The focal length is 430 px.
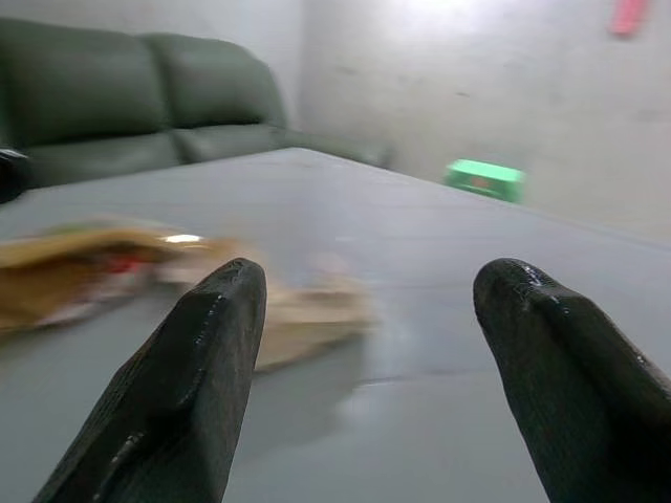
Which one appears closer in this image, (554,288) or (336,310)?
(554,288)

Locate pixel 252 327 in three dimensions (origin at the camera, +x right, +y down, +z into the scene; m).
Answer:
(-0.017, 0.017, 0.088)

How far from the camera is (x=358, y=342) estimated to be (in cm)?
27.9

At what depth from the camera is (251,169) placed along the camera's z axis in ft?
2.834

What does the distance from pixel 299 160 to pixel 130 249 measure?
0.611 metres

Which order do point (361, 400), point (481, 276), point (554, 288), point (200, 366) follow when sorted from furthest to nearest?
point (361, 400) > point (481, 276) > point (554, 288) > point (200, 366)

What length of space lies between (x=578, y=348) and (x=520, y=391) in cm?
2.0

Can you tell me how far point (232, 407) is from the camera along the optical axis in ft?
0.237

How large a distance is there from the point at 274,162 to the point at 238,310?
2.760 ft

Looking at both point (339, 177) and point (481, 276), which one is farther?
point (339, 177)

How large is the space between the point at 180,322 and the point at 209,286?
1.3 cm

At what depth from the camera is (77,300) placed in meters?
0.276

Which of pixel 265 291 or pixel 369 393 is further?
pixel 369 393

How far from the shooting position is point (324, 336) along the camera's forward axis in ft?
0.863

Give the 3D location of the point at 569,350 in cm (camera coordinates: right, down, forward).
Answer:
(3.6, 1.6, 6.5)

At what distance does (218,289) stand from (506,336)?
0.188 feet

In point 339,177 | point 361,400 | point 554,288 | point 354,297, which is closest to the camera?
point 554,288

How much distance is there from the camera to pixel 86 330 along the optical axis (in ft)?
0.877

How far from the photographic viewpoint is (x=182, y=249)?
0.339 meters

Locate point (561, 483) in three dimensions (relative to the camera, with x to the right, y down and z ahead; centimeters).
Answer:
(3.7, 3.8, 6.8)

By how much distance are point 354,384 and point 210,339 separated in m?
0.193

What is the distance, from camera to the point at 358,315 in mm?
280

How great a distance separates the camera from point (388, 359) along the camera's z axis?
267mm
